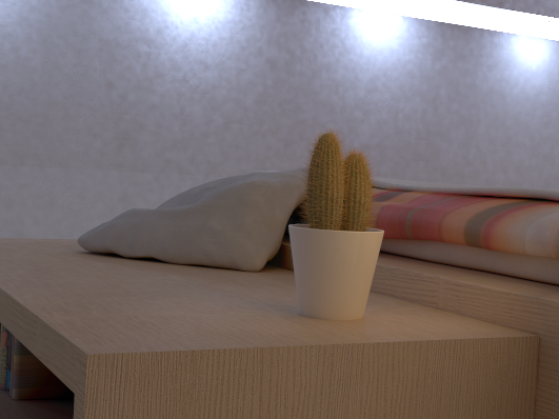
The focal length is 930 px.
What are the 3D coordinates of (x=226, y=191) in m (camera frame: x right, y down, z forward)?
(-0.11, -0.04, 2.06)

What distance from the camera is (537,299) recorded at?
131 cm

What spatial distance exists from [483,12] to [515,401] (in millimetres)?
3610

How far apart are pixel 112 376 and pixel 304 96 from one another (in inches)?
132

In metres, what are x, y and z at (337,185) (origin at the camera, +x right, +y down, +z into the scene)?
(0.08, -0.03, 1.36)

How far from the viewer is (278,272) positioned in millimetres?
1970

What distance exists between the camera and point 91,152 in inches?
153

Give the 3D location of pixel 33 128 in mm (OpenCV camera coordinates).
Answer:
(-981, -322, 3782)

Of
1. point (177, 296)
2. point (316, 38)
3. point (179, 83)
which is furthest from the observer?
point (316, 38)

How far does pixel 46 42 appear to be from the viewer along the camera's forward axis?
378 centimetres

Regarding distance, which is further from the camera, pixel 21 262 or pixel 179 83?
pixel 179 83

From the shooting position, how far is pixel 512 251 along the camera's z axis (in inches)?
59.3

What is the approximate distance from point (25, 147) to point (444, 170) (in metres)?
2.05

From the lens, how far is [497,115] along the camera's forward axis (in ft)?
15.7

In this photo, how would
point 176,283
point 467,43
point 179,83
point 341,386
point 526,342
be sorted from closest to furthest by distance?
1. point 341,386
2. point 526,342
3. point 176,283
4. point 179,83
5. point 467,43

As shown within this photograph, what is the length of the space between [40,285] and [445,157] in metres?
3.36

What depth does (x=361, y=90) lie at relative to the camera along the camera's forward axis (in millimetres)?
4426

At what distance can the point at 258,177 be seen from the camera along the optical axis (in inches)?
83.7

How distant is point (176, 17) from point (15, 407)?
2.56 m

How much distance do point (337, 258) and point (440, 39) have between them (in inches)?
137

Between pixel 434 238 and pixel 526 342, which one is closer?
pixel 526 342

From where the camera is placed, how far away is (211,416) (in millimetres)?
1093

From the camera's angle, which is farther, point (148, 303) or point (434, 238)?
point (434, 238)
